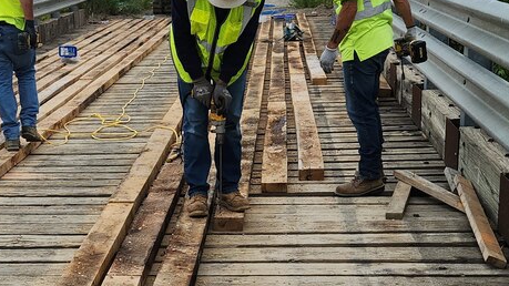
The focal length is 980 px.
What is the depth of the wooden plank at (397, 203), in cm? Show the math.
Opposite edges: (403, 182), (390, 219)
Real size ≈ 23.8 cm
Size in pixels = sqrt((403 - 390)^2 + (219 - 182)^2) = 39 px
Depth = focal length * real size / size in pixels = 980 * 23.8 / 39 = 598.1 cm
